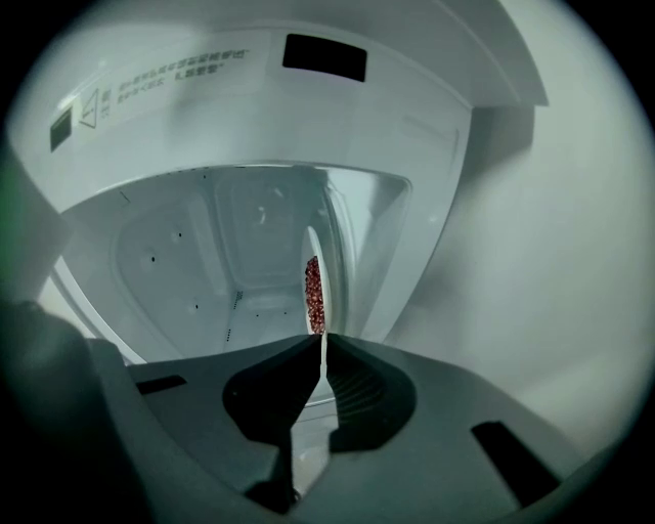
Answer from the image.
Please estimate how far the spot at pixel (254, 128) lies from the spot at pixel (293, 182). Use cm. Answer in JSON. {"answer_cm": 24.4}
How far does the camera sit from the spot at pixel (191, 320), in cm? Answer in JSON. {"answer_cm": 18.3}
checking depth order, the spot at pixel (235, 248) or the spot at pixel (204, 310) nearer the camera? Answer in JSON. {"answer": "spot at pixel (204, 310)"}
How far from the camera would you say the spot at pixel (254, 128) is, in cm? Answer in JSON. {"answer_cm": 3.0}
